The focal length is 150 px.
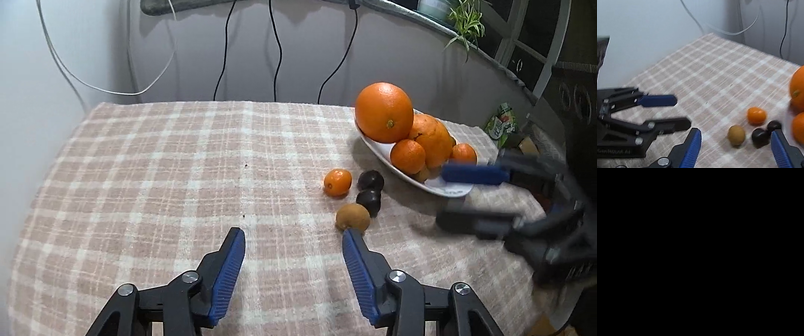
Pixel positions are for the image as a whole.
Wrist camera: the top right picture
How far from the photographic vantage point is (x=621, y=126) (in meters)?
0.139

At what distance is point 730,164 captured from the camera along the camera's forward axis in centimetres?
17.3

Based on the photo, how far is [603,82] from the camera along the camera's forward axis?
38.7cm

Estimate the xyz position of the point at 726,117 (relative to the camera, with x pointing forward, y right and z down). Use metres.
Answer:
(0.234, 0.039, 0.052)

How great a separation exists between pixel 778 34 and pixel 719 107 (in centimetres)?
38.7

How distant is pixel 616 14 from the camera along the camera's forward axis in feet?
1.100

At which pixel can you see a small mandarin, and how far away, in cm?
(756, 115), 19.8 cm

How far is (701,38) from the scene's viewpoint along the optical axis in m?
0.491

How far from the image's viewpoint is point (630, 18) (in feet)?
1.193

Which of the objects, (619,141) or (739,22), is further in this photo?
(739,22)

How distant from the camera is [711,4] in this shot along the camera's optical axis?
1.593 ft

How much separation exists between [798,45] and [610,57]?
1.897 ft

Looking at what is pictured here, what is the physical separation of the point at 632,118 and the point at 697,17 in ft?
1.199

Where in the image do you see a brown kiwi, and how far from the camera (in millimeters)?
(736, 135), 177 millimeters

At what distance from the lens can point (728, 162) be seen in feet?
0.580

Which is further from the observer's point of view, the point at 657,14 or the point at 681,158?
the point at 657,14

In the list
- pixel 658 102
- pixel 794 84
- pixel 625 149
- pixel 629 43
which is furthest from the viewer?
pixel 629 43

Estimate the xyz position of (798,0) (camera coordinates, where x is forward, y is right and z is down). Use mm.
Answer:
(334, 268, -254)

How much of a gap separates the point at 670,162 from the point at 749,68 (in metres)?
0.269
